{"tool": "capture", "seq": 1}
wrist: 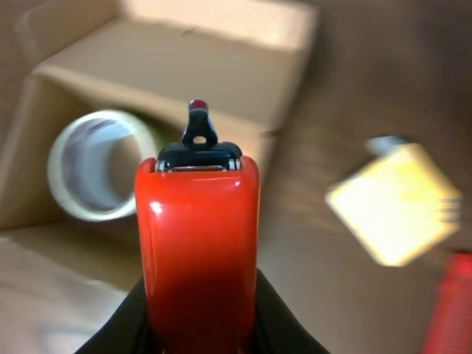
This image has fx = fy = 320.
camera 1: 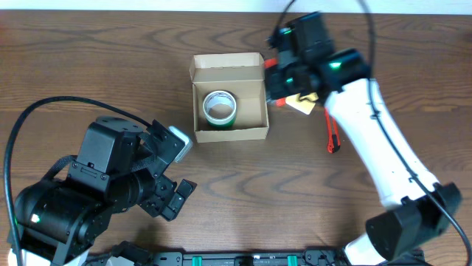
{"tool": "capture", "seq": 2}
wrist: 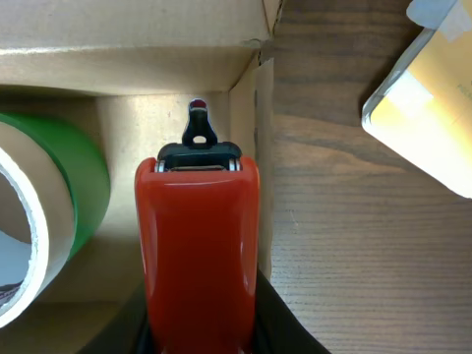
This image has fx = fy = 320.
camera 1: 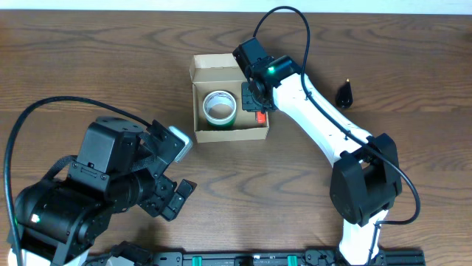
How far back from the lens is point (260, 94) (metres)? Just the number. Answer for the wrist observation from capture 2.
0.090
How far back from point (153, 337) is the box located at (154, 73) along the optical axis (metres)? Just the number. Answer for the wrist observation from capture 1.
0.188
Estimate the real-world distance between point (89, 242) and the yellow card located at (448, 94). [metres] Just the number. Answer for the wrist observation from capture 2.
0.219
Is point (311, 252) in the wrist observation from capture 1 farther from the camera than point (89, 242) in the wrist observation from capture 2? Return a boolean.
True
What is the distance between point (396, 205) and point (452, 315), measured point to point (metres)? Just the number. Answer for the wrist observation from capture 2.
0.087
